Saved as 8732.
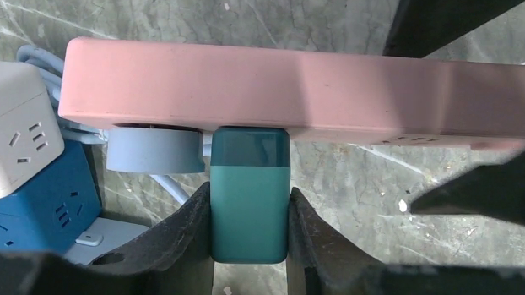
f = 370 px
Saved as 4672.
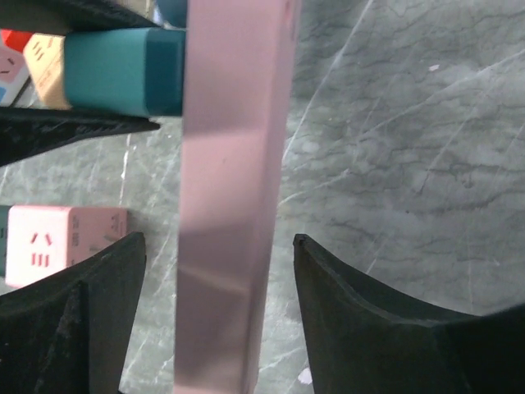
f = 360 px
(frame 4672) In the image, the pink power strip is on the left.
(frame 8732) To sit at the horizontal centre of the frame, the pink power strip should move left.
